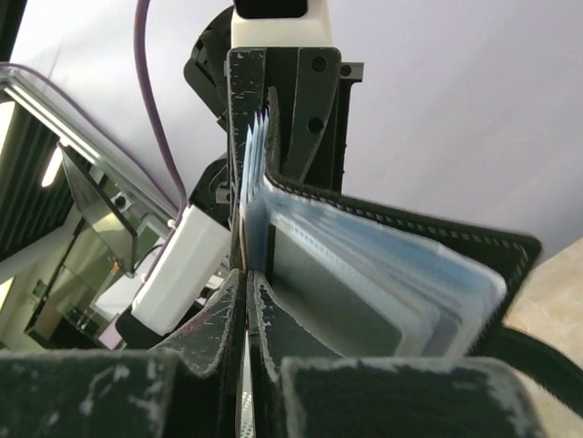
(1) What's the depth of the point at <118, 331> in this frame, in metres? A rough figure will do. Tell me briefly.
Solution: From the lens, the point at <118, 331> is about 0.44m away.
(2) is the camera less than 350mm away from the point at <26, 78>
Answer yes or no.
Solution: no
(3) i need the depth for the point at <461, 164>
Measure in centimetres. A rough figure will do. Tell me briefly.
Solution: The point at <461, 164> appears at a camera distance of 61cm.
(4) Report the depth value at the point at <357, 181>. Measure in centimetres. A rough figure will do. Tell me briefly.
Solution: Along the camera's viewing axis, the point at <357, 181> is 67cm out.
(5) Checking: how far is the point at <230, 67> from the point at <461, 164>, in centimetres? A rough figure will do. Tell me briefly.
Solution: The distance of the point at <230, 67> from the point at <461, 164> is about 49cm.
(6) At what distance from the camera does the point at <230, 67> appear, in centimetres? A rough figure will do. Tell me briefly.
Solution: The camera sees the point at <230, 67> at a depth of 21cm.
